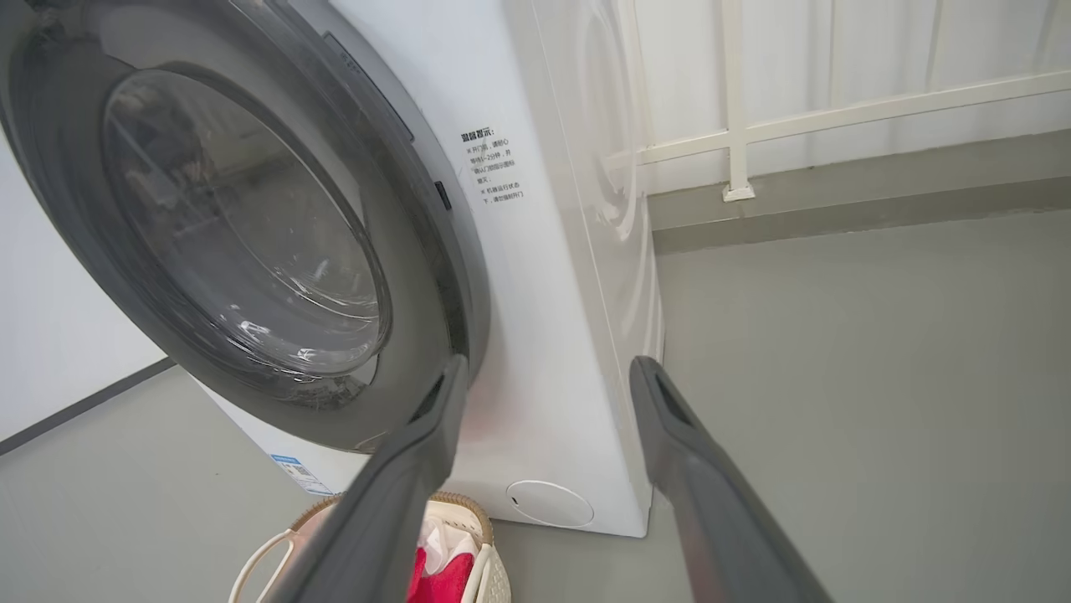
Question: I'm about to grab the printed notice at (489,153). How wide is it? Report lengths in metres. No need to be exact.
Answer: I'd say 0.03 metres.

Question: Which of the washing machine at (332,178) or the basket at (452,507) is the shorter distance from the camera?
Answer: It looks like the washing machine is nearer.

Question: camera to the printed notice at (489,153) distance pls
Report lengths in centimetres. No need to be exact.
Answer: Somewhere near 27 centimetres.

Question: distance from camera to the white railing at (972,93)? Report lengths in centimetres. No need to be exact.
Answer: That's 84 centimetres.

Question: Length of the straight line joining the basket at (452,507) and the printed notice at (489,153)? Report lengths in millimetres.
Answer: Estimated: 411 millimetres.

